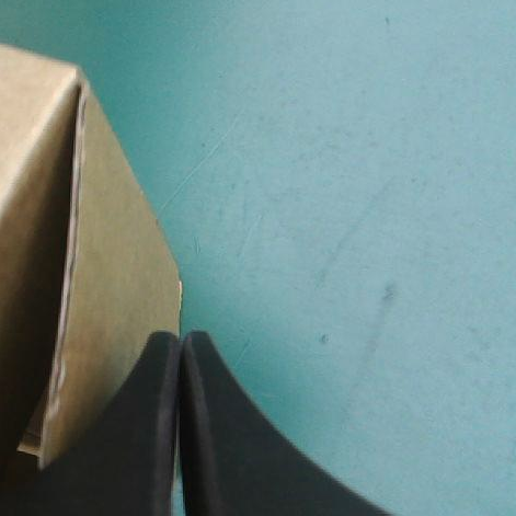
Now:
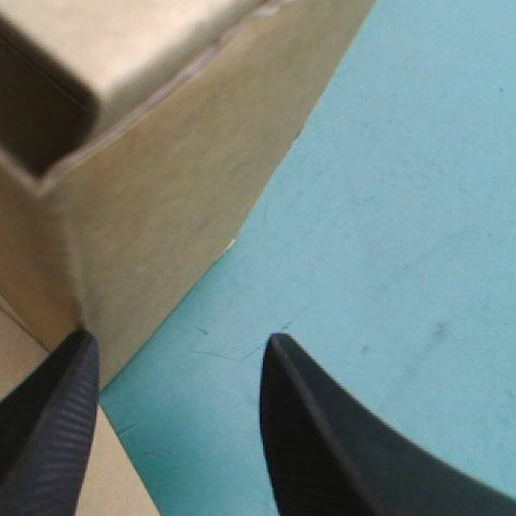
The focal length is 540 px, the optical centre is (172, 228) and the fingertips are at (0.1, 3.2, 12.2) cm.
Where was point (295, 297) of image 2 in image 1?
[247, 313]
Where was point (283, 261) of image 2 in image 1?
[226, 284]
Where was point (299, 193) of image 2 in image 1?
[220, 212]
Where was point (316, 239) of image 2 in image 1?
[249, 251]
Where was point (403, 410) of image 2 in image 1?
[375, 380]
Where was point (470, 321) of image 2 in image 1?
[416, 273]
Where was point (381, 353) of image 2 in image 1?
[340, 335]
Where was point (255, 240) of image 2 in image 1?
[195, 274]
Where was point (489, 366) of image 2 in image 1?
[445, 310]
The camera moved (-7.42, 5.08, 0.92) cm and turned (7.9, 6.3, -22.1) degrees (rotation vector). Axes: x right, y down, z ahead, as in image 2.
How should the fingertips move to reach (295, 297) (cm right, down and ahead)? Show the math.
Match in image 1: (247, 313)
Lens distortion: small
With the camera's turn undone = (247, 313) rotated by (-7.9, -6.3, 22.1) degrees = (137, 400)
Shift in x = 137 - 295 = -158 px
Pixels from centre = 137 - 172 = -35 px
Depth = (focal length * move right - pixels from centre * move ahead) / shift = (540 * (-7.42) - (-35) * 0.92) / (-158) = (-4006.8 - (-32.2)) / (-158) = -3974.6 / (-158) = 25.2 cm
Right of the camera = (x - centre x) * depth / focal length = (295 - 172) * 25.2 / 540 = 5.7 cm
Down from the camera = (y - centre y) * depth / focal length = (297 - 228) * 25.2 / 540 = 3.2 cm
Offset = (right, down, depth) - fingertips = (5.7, 3.2, 25.2) - (0.1, 3.2, 12.2) = (5.6, 0.0, 13.0) cm
Between the fingers? no
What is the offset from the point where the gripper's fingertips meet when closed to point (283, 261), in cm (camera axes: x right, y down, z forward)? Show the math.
Match in image 1: (226, 284)
Lens distortion: small
With the camera's turn undone = (226, 284) rotated by (-7.9, -6.3, 22.1) degrees = (128, 364)
Shift in x = 128 - 283 = -155 px
Pixels from centre = 128 - 172 = -44 px
Depth = (focal length * move right - pixels from centre * move ahead) / shift = (540 * (-7.42) - (-44) * 0.92) / (-155) = (-4006.8 - (-40.48)) / (-155) = -3966.32 / (-155) = 25.6 cm
Right of the camera = (x - centre x) * depth / focal length = (283 - 172) * 25.6 / 540 = 5.3 cm
Down from the camera = (y - centre y) * depth / focal length = (261 - 228) * 25.6 / 540 = 1.6 cm
Offset = (right, down, depth) - fingertips = (5.3, 1.6, 25.6) - (0.1, 3.2, 12.2) = (5.2, -1.6, 13.4) cm
Between the fingers? no
